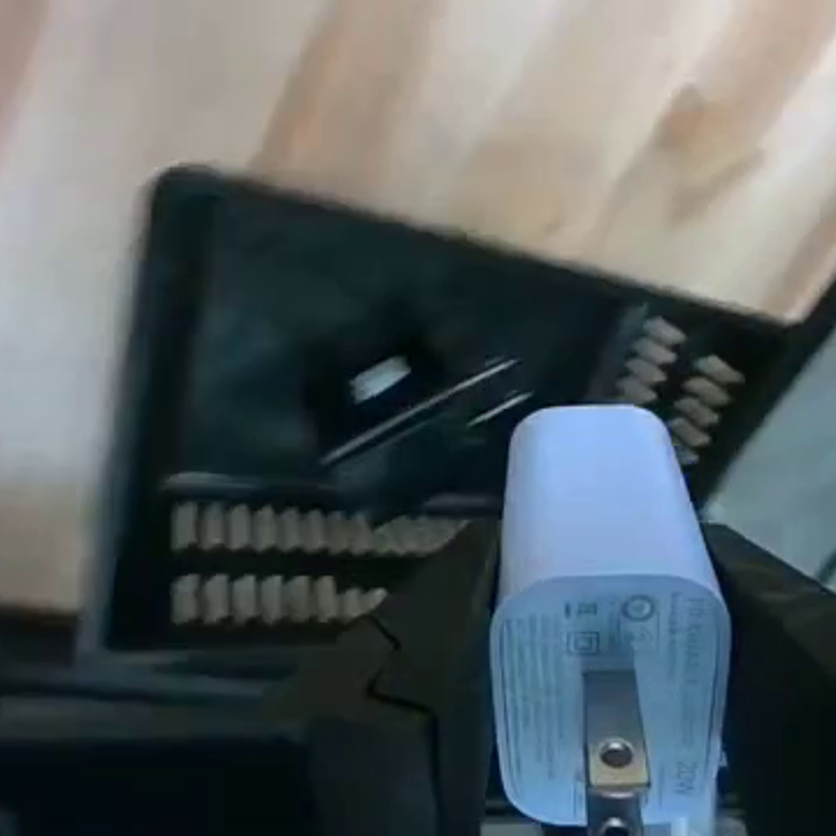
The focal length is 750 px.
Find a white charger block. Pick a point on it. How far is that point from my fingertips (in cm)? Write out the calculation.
Where the fingertips would meet: pixel (599, 556), depth ~ 11.0 cm
White charger block: pixel (597, 591), depth ~ 8.0 cm
Forward = object depth - fingertip depth = 8.0 - 11.0 = -3.0 cm
Right of the fingertips ~ -0.3 cm
Down from the fingertips ~ -0.1 cm
Total distance = sqrt(forward**2 + right**2 + down**2) = sqrt((-3.0)**2 + (-0.3)**2 + (-0.1)**2) = 3.0 cm
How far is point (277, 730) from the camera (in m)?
0.035
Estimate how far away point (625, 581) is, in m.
0.080
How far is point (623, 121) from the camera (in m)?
0.208
